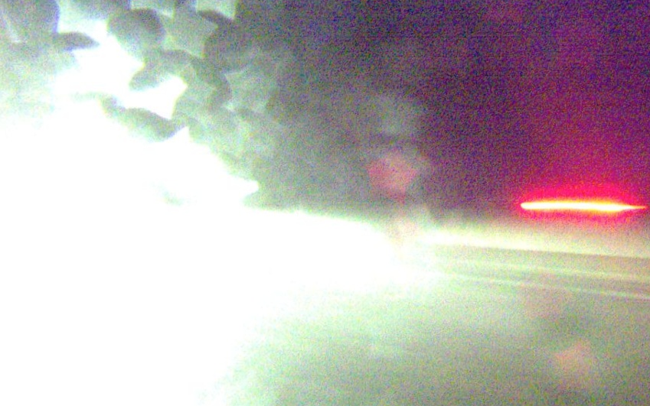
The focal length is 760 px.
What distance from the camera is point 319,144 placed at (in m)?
70.5

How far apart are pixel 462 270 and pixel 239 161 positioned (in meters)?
59.9

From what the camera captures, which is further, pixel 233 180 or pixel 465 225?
pixel 233 180

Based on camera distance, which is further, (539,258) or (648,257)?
(539,258)

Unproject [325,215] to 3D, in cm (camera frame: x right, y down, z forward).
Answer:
(5, 23, 1552)

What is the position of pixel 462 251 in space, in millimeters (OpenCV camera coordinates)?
(2315, 802, 12575)

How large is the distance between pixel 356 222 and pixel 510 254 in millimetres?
3805

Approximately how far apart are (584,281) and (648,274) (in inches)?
38.5

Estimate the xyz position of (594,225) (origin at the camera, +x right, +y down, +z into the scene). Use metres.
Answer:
(3.94, 0.34, 10.76)

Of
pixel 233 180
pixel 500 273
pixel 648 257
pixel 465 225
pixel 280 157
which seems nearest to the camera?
pixel 648 257

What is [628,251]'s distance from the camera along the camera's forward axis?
406 inches

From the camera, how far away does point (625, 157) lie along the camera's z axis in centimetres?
4896

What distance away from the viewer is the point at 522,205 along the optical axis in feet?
39.0

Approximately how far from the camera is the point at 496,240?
476 inches

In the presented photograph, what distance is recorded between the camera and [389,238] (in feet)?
45.7

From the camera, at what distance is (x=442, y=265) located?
41.8ft

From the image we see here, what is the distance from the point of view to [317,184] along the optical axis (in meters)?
65.3

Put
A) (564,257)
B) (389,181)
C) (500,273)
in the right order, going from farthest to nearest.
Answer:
1. (389,181)
2. (500,273)
3. (564,257)

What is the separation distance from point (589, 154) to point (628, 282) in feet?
120

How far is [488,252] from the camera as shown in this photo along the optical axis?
12.1m

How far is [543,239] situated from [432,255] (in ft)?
7.15

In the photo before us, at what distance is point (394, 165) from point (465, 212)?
49605 mm

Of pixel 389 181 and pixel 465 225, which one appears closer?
pixel 465 225
